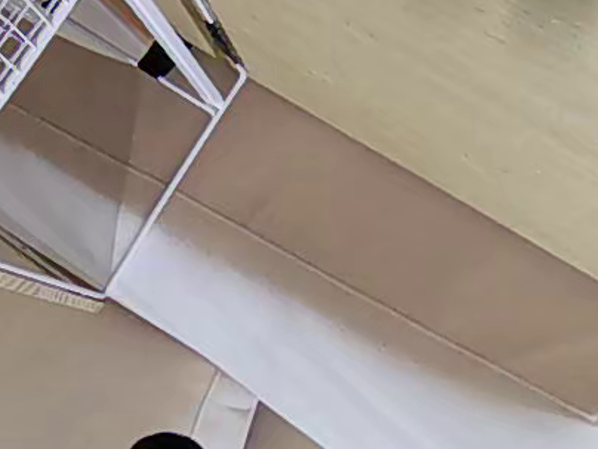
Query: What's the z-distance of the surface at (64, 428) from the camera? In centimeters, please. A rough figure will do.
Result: It's roughly 50 centimeters from the lens.
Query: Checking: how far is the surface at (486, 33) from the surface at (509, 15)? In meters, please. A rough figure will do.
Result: I'd say 0.02 meters.
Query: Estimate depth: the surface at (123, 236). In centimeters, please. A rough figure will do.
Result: 51 centimeters.
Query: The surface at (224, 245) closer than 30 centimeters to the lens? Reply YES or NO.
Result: NO
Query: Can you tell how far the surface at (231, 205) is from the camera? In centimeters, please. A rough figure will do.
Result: I'd say 50 centimeters.
